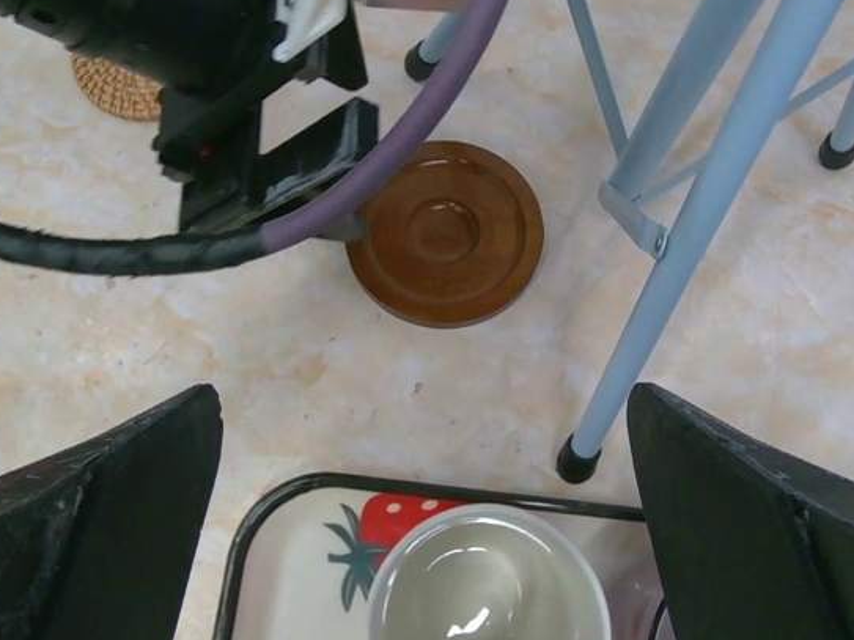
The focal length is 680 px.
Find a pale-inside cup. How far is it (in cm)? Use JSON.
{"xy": [485, 599], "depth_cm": 32.3}
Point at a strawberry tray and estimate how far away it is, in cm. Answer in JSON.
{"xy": [323, 525], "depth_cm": 32.9}
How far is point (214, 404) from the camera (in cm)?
14.3
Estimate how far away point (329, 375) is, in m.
0.36
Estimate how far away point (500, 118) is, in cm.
40.9
